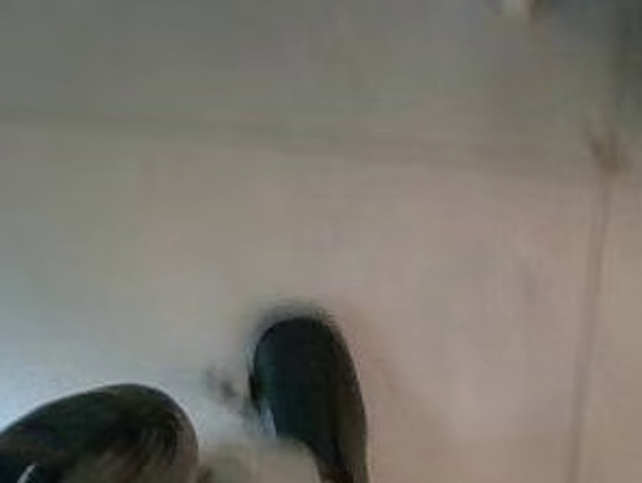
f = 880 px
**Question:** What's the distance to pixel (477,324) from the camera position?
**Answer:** The depth is 63.0 centimeters.

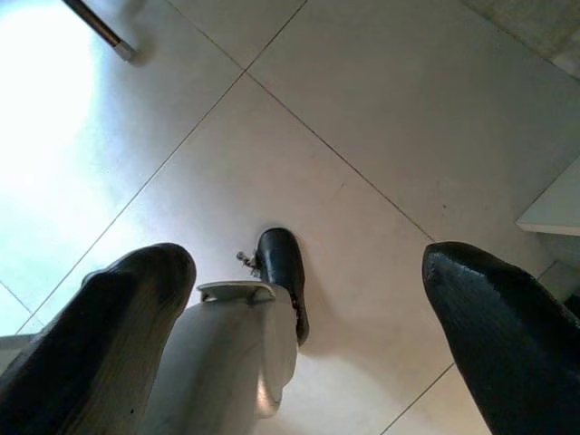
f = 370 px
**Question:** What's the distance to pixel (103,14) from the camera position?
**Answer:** The depth is 63.4 centimeters.

